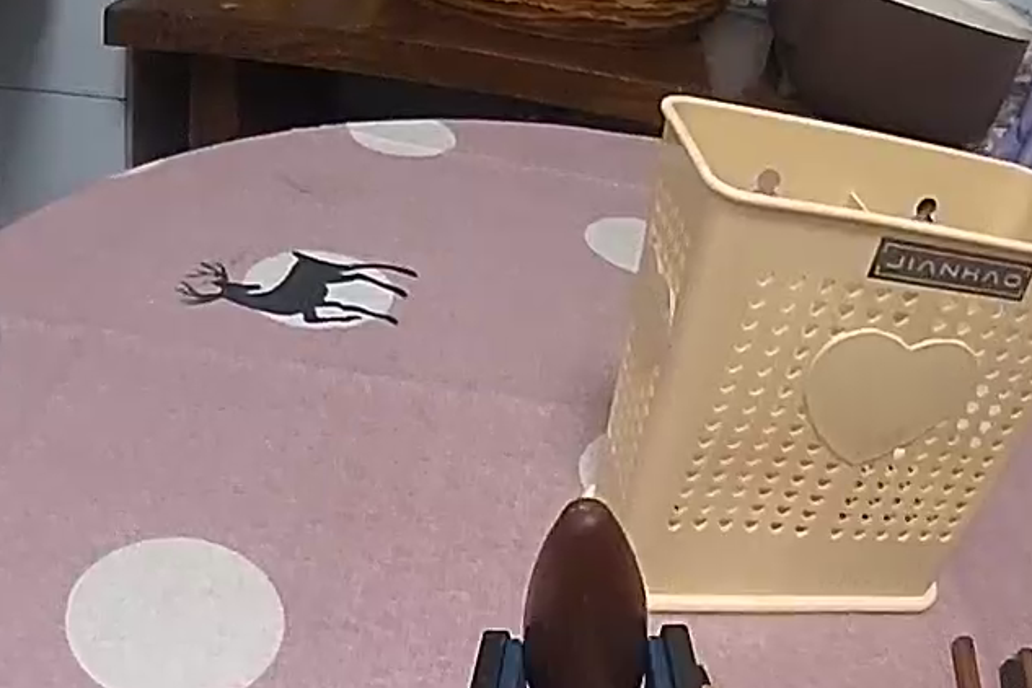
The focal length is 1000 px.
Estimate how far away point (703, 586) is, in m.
0.335
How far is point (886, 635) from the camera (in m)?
0.346
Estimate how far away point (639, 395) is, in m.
0.309
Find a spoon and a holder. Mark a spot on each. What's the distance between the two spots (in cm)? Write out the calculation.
Spoon: pixel (586, 617), depth ≈ 11.6 cm
Holder: pixel (846, 388), depth ≈ 28.5 cm
Offset in the image plane ≈ 8.1 cm
Depth offset = 28.5 - 11.6 = 16.9 cm
Distance = sqrt(offset in the image plane^2 + depth offset^2) = sqrt(8.1^2 + 16.9^2) = 18.7 cm
